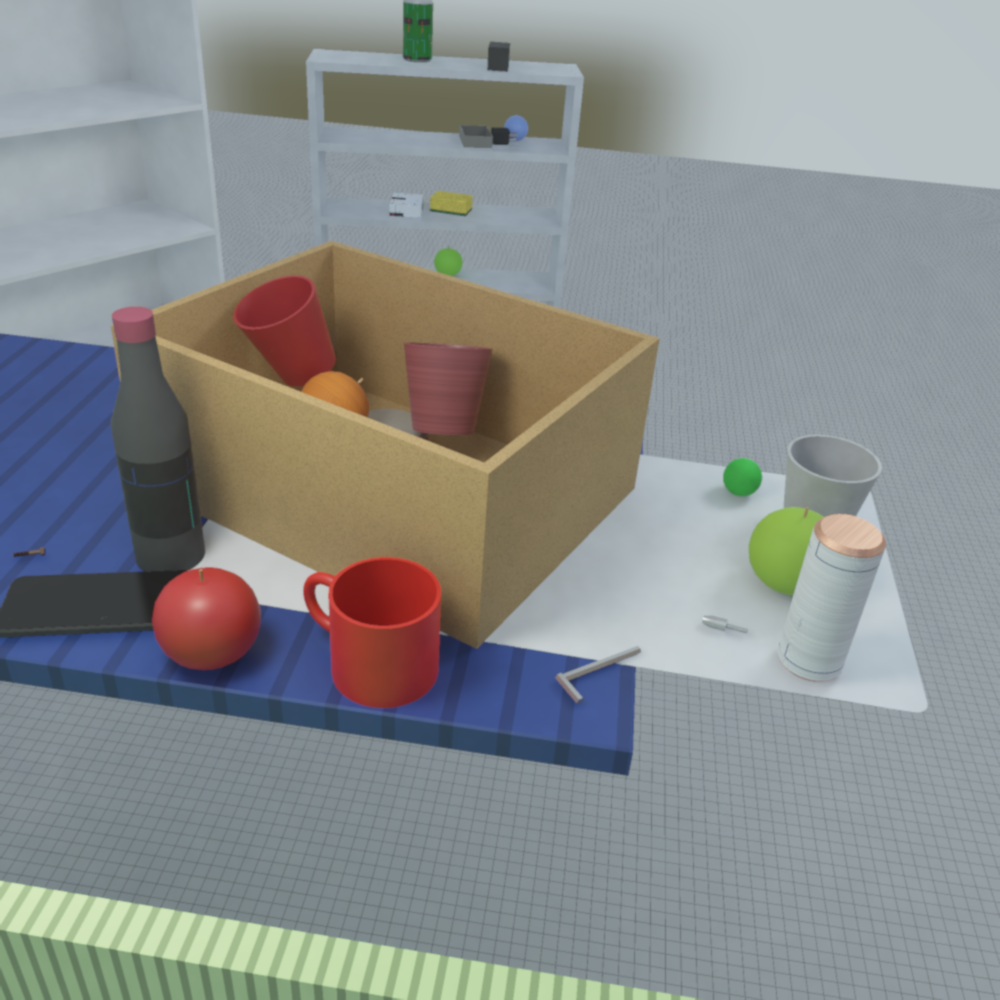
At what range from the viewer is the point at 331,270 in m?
1.08

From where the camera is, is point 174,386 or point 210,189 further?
point 210,189

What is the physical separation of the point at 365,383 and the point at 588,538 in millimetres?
363

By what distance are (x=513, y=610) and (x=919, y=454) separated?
207.2cm

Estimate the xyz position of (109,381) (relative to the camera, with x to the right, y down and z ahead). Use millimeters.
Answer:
(-456, -138, 1131)

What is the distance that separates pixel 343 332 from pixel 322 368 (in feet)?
0.50

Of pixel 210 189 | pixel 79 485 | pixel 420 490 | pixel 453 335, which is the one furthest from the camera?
pixel 210 189

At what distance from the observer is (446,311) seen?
3.358 feet

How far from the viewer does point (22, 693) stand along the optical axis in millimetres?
1680

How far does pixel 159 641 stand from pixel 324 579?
5.11 inches

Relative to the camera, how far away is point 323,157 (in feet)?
7.55

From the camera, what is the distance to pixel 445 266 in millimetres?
2424

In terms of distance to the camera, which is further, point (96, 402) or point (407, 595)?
point (96, 402)

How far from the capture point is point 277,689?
74.2 centimetres

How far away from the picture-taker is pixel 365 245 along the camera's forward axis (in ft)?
11.91

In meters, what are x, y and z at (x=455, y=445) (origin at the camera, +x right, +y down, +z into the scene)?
(-0.048, -0.059, 1.053)

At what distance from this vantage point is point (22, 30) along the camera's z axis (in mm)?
1595
